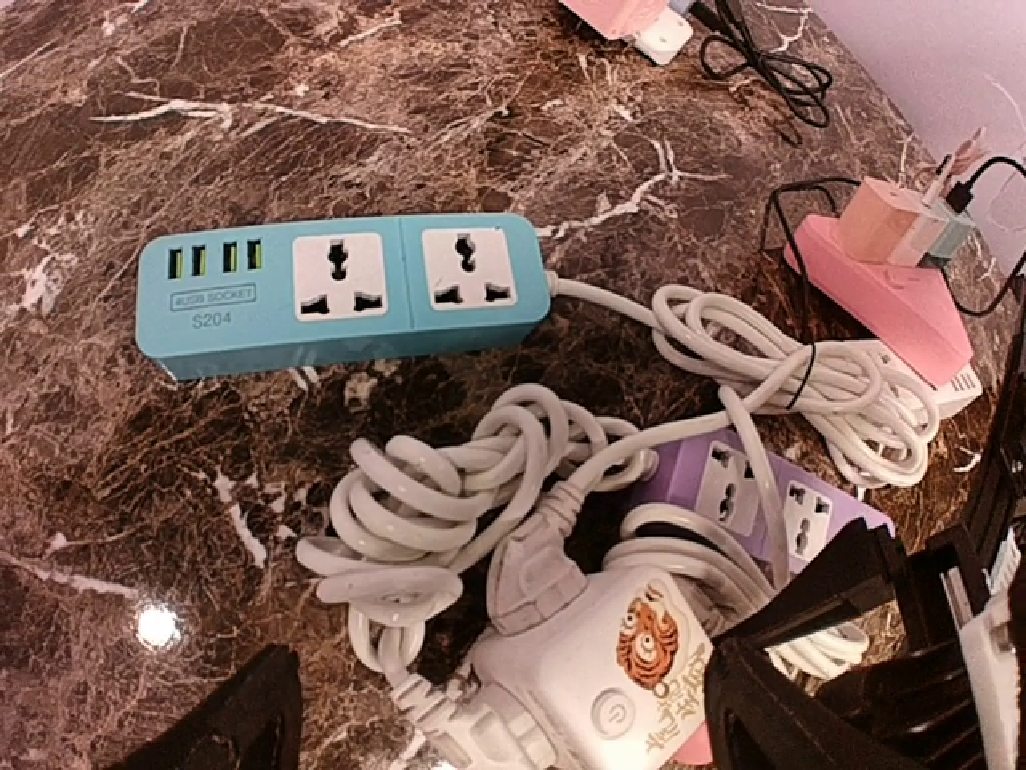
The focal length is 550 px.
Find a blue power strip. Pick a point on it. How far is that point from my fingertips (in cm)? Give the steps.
Where the fingertips would meet: at (512, 678), depth ≈ 9.2 cm
Blue power strip: at (262, 297), depth ≈ 18.3 cm
Forward = object depth - fingertip depth = 18.3 - 9.2 = 9.1 cm
Right of the fingertips ≈ -8.7 cm
Down from the fingertips ≈ -8.6 cm
Straight-line distance = √(forward² + right² + down²) = √(9.1² + (-8.7)² + (-8.6)²) = 15.2 cm
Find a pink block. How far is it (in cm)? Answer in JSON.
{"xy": [903, 303], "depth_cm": 25.3}
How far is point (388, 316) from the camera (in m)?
0.19
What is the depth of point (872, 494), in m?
0.28
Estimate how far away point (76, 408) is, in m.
0.18
